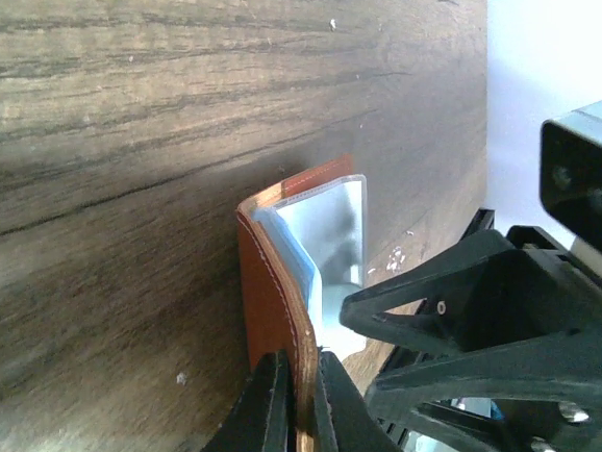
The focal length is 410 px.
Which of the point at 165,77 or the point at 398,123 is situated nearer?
the point at 165,77

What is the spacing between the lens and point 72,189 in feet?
0.33

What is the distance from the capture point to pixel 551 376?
124 mm

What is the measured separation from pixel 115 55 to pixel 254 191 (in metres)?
0.07

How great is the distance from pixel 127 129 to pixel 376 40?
18.8 cm

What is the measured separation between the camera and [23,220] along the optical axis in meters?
0.09

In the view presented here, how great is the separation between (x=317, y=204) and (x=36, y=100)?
0.11m

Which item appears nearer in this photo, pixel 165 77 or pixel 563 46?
pixel 165 77

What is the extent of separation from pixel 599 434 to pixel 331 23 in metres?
0.20

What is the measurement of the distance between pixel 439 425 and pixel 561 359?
47 millimetres

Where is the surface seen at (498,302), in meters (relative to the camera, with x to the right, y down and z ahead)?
(0.089, 0.034, 0.183)

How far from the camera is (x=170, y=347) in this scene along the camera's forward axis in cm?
13.1

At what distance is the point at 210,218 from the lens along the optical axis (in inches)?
5.63

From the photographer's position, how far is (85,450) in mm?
109

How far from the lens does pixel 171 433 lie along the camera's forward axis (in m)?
0.13

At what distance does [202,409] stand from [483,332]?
0.13m

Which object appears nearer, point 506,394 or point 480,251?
point 506,394

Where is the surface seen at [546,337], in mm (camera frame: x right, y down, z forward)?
(81, 37, 135)

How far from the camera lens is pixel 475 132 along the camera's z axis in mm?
523

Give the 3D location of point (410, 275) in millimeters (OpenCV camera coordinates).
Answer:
(47, 21, 174)

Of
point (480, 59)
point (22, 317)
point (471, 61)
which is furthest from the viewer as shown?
point (480, 59)

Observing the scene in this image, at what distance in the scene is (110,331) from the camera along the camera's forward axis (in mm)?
113

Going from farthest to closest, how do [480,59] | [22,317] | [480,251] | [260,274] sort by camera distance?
[480,59] > [480,251] > [260,274] > [22,317]
